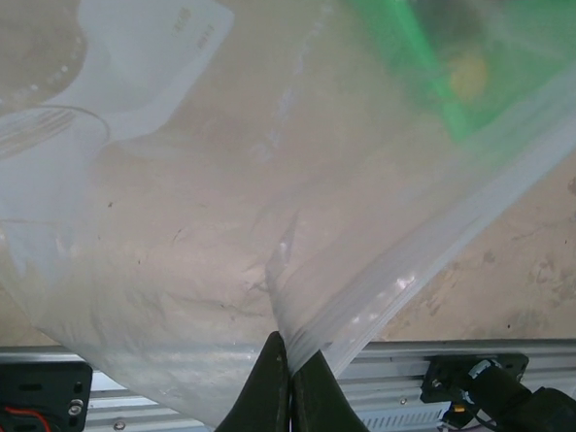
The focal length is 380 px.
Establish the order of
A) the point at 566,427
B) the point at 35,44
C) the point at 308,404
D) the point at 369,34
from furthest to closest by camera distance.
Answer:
the point at 566,427 > the point at 369,34 > the point at 35,44 > the point at 308,404

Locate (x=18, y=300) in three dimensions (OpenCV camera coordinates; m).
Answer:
(-0.209, 0.066, 0.289)

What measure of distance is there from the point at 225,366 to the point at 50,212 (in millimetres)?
214

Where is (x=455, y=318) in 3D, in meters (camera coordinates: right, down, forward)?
(0.220, 0.136, 0.498)

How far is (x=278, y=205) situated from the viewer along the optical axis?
1.148 feet

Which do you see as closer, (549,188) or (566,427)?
(566,427)

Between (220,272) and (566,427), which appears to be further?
(566,427)

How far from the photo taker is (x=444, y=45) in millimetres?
361

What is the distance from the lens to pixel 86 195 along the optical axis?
0.287 metres

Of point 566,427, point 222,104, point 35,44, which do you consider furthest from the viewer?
point 566,427

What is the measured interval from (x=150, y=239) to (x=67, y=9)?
174 millimetres

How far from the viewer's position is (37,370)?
0.304 m

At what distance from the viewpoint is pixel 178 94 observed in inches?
11.35

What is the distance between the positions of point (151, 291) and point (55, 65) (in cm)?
18.8

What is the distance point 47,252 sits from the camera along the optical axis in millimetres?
287

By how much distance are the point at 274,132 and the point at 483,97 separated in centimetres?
23.2

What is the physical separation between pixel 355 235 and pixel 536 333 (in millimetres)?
411

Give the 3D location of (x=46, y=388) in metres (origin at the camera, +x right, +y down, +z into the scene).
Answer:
(-0.201, 0.144, 0.308)

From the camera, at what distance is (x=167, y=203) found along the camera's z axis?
31.2cm

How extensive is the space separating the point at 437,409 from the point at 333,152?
42.5 centimetres

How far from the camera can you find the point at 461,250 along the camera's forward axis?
1.513 ft

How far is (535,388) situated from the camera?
0.638 metres

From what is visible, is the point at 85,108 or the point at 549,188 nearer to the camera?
the point at 85,108
